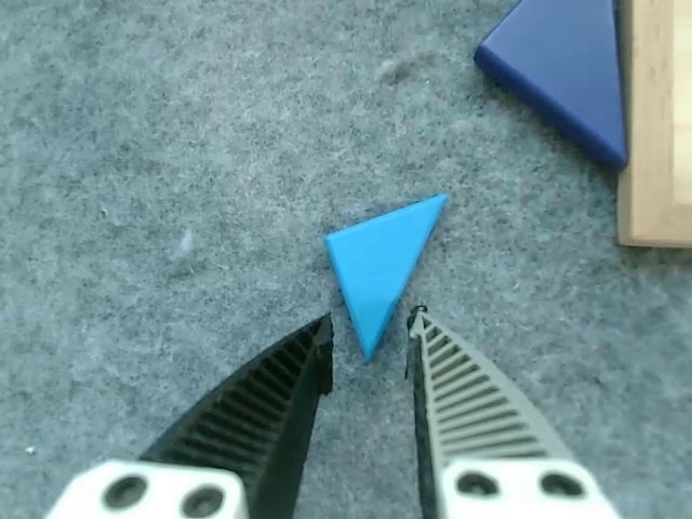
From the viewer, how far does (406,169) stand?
136 mm

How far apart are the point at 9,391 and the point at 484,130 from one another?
0.527 ft

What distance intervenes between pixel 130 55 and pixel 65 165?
1.56 inches

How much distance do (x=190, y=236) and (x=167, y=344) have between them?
32 mm

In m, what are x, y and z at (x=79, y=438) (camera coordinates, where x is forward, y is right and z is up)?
(0.144, -0.078, -0.052)

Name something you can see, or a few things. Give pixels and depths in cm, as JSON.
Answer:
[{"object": "light blue triangle", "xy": [380, 260], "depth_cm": 12.7}, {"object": "square wooden tray", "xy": [654, 130], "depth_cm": 11.9}, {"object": "dark blue triangle", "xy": [568, 64], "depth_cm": 12.4}, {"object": "grey carpet", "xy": [162, 161], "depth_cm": 14.7}]

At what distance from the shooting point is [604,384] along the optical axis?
0.125 meters

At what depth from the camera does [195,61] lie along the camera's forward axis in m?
0.148

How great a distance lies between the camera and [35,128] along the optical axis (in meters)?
0.155

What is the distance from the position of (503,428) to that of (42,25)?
0.179m

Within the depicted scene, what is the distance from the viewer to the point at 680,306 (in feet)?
0.404

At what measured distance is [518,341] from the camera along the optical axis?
12.9cm

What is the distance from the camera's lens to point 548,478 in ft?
0.241

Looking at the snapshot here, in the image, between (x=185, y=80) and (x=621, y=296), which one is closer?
(x=621, y=296)

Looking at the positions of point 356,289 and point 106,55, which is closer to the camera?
point 356,289

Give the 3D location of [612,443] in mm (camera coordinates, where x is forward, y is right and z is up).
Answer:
(123, 67, -46)

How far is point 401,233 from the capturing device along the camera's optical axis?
127 millimetres

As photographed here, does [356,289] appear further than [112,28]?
No
